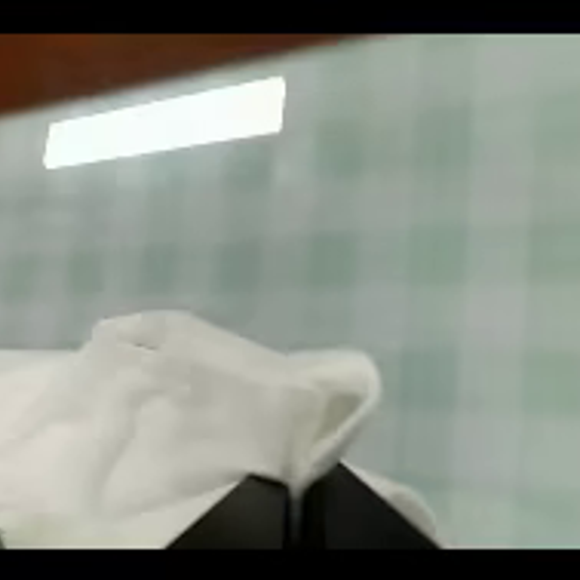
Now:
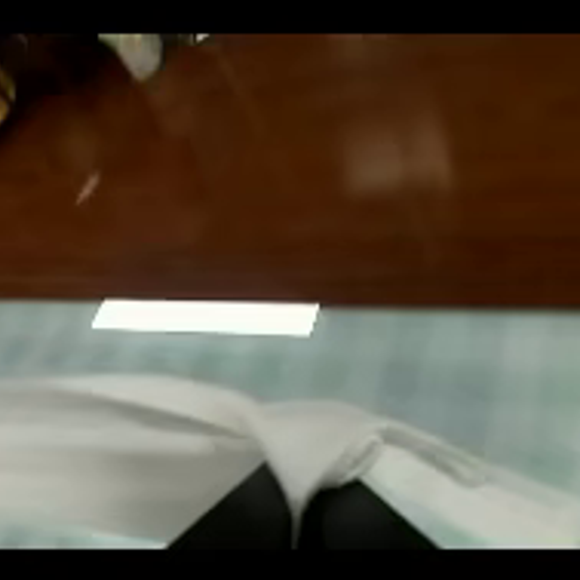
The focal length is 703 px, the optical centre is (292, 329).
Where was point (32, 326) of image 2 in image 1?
out of view
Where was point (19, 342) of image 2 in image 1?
out of view
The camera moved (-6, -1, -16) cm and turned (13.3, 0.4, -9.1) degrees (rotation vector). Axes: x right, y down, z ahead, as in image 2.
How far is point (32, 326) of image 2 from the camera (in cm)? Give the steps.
Match in image 1: out of view, so can't triangulate
Estimated depth: about 94.1 cm
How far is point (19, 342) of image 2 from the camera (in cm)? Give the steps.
Match in image 1: out of view, so can't triangulate
Estimated depth: about 93.3 cm
